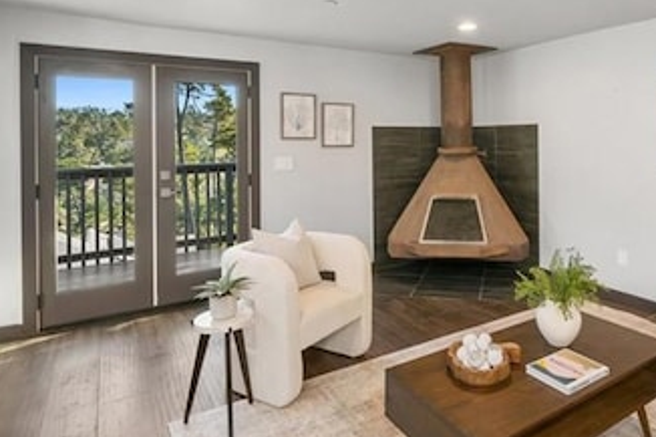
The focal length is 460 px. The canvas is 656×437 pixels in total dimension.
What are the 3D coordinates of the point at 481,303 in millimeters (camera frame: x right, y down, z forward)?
(1329, 696, 3785)

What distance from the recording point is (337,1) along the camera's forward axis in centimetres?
299

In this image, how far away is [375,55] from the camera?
4.72m

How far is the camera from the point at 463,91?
4.38m

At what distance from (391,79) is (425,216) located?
1.54 m

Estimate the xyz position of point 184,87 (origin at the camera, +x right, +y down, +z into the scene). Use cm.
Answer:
(-110, -112, 413)

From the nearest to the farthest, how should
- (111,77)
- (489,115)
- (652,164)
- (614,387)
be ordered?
1. (614,387)
2. (652,164)
3. (111,77)
4. (489,115)

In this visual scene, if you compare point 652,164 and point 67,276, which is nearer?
point 652,164

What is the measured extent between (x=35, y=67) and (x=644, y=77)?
14.8 feet

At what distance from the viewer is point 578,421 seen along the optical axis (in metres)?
1.62

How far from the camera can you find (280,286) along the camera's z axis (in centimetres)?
253

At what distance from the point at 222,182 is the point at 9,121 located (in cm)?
144

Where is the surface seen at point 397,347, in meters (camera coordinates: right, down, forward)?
(0.51, 0.82, 3.13)

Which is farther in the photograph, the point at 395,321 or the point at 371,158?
the point at 371,158

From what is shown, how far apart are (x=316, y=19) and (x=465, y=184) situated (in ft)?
6.85

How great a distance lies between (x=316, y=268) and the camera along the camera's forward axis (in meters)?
3.18

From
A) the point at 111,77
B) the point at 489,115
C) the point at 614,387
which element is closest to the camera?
the point at 614,387

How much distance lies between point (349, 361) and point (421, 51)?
10.1 feet

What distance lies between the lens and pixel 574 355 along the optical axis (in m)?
1.87

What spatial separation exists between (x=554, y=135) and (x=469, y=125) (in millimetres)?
889

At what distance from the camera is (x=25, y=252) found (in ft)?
13.0

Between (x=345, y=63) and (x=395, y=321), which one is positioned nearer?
(x=395, y=321)

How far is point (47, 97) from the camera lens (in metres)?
3.85
